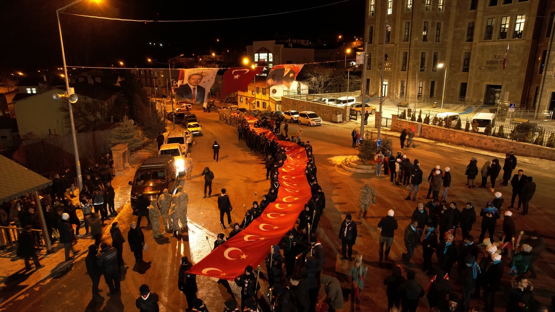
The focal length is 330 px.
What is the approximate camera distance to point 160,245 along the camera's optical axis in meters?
10.9

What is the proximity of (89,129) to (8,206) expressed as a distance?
16137 millimetres

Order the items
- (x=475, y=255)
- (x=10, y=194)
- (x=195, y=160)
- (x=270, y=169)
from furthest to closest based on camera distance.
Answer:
1. (x=195, y=160)
2. (x=270, y=169)
3. (x=10, y=194)
4. (x=475, y=255)

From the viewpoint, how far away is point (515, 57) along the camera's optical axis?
3247 cm

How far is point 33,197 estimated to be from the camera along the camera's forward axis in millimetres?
10609

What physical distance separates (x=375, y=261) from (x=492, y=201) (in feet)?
14.9

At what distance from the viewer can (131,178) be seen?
18656 millimetres

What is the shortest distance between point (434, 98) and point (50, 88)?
154ft

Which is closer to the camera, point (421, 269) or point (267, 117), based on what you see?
point (421, 269)

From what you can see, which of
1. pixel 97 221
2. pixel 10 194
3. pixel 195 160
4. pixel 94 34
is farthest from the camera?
pixel 94 34

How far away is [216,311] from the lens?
7633mm

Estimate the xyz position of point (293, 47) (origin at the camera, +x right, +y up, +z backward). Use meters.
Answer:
(3.42, 22.66, -68.81)

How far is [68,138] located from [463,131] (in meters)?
28.5

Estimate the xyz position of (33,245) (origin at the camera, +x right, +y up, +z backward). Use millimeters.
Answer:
(-6867, -2508, -9273)

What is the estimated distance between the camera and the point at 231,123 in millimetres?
37406

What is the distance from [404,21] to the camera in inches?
1574

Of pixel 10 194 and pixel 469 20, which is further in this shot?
pixel 469 20

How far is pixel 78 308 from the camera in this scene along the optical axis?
26.1 feet

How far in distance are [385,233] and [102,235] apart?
983 cm

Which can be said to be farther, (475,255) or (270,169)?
(270,169)

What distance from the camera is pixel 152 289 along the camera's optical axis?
850 cm

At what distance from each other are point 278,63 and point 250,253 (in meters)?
62.3

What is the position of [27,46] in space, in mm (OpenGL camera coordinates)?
(-49134, 21585, -65000)
